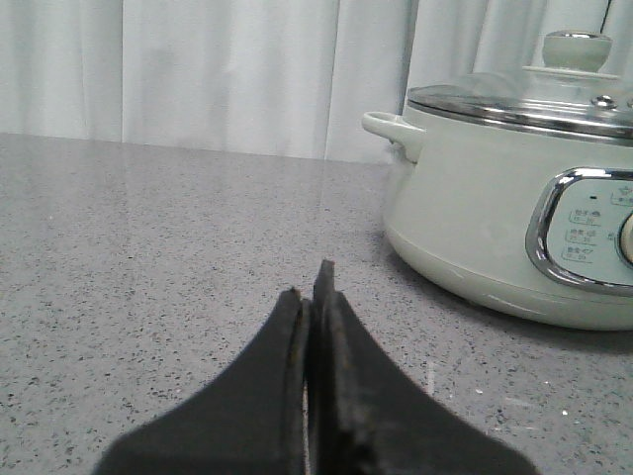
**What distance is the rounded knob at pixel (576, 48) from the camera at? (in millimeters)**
353 mm

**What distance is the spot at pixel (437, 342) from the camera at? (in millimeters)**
304 mm

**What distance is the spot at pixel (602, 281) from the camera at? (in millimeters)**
286 mm

